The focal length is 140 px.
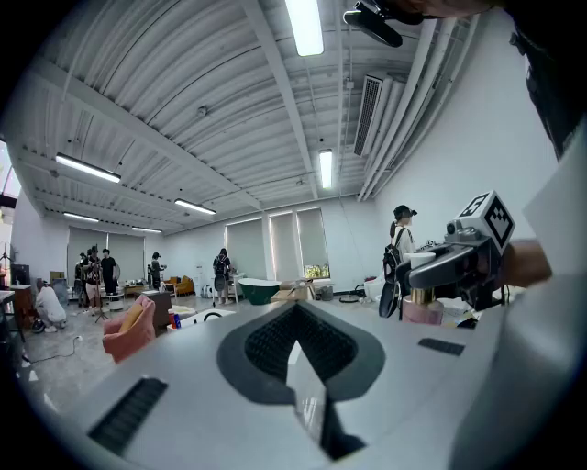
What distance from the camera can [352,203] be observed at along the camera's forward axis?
3.79 meters

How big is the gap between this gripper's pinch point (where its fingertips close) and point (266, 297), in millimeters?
3678

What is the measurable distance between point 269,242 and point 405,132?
403.6cm

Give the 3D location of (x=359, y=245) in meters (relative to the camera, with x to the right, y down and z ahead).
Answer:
(1.840, 0.259, 3.610)

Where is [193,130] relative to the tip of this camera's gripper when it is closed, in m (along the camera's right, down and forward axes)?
(-1.317, -1.431, 1.197)

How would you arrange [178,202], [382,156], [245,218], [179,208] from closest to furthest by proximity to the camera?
[382,156]
[178,202]
[179,208]
[245,218]

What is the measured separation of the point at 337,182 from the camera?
3.28 meters

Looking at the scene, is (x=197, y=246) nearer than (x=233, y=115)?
No

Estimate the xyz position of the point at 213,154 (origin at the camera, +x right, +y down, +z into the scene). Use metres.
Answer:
(-1.282, -1.306, 1.847)

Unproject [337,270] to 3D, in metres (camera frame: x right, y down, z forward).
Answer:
(1.220, 0.958, 3.720)

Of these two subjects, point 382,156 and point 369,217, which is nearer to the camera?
point 382,156

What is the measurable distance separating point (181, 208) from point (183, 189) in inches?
43.77

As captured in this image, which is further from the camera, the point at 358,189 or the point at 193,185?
the point at 358,189

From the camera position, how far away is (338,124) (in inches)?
53.53

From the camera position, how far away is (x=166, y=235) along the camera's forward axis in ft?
17.26

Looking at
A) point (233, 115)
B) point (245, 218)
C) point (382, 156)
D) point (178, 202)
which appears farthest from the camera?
point (245, 218)

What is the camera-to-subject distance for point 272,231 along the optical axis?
14.438 ft

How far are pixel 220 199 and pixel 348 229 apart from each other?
3.66m

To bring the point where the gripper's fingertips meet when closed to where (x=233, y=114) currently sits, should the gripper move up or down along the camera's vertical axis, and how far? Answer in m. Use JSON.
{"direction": "up", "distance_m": 1.497}

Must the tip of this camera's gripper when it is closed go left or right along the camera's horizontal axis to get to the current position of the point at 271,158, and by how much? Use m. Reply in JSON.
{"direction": "left", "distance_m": 0.396}

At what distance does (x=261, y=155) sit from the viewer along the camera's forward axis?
2.10 metres

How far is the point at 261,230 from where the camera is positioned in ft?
14.51

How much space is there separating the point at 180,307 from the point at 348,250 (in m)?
4.53

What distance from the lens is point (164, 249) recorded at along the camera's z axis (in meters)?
5.25

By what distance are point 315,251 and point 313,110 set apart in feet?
10.96

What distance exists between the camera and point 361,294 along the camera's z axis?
10.466 ft

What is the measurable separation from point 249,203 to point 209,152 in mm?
1825
